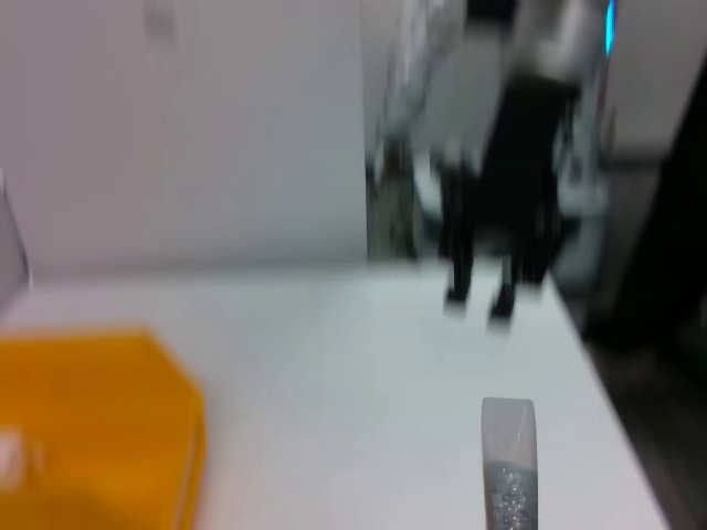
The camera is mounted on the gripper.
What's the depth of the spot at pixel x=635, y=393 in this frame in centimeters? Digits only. 104.6
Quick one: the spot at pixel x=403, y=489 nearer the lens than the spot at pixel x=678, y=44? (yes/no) Yes.
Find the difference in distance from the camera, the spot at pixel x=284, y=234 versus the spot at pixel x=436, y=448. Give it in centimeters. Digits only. 18.8
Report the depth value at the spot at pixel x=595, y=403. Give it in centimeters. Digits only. 43.0
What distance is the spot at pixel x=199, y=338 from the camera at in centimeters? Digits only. 50.0
